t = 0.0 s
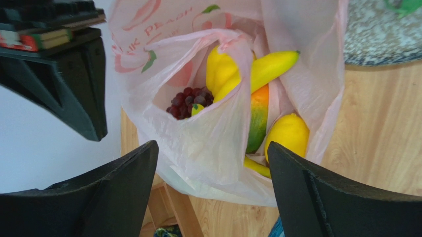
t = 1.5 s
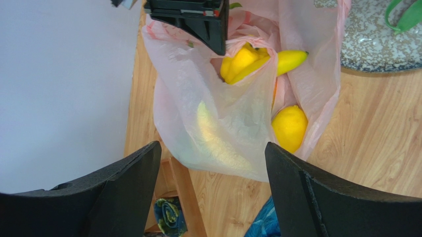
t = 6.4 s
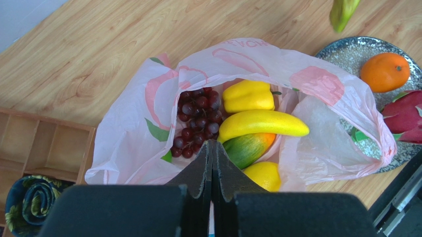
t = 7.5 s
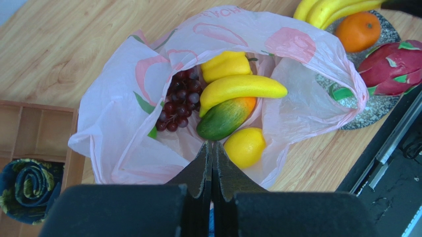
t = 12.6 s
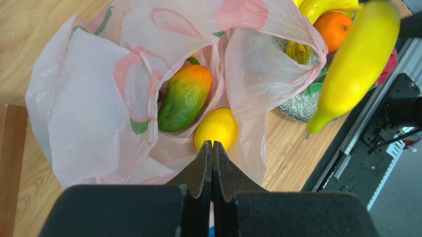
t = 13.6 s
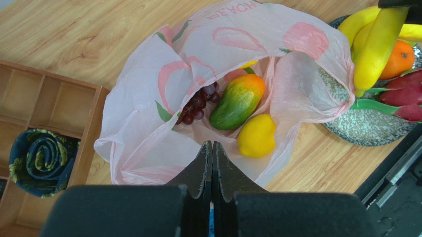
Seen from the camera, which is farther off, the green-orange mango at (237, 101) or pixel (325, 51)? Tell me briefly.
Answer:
The farther one is the green-orange mango at (237, 101).
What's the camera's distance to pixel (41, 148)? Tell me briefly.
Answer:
0.327 metres, roughly.
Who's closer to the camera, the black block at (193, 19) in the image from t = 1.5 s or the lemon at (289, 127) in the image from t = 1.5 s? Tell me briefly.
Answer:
The black block is closer.
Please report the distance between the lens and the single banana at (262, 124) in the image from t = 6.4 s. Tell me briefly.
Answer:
0.334 metres or so.
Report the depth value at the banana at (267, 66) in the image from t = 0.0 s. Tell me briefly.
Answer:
The depth is 0.287 metres.
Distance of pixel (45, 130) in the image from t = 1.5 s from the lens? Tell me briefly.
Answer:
0.496 metres, roughly.
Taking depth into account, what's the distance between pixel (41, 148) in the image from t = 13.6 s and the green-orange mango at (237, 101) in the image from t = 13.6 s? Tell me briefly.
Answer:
It comes to 0.318 metres.
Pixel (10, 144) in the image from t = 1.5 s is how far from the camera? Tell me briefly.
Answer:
I'd estimate 0.457 metres.
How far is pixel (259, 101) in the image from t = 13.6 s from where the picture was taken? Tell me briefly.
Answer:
About 0.369 metres.
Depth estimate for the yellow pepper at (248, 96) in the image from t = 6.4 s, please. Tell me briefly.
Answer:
Depth: 0.352 metres.
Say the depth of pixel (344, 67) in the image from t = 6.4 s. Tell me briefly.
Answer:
It's 0.431 metres away.
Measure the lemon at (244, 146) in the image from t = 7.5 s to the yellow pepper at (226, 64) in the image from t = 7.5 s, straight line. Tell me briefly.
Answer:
Looks like 0.142 metres.
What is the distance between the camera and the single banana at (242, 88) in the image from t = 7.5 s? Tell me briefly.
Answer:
Roughly 0.345 metres from the viewpoint.
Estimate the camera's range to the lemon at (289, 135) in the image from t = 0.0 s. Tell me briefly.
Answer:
Around 0.286 metres.
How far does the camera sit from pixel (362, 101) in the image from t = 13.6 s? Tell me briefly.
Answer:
It's roughly 0.416 metres from the lens.
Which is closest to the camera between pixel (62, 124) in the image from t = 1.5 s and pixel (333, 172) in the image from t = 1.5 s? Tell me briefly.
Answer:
It looks like pixel (333, 172) in the image from t = 1.5 s is nearer.
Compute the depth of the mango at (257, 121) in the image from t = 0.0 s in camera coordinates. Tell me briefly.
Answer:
Its depth is about 0.316 metres.
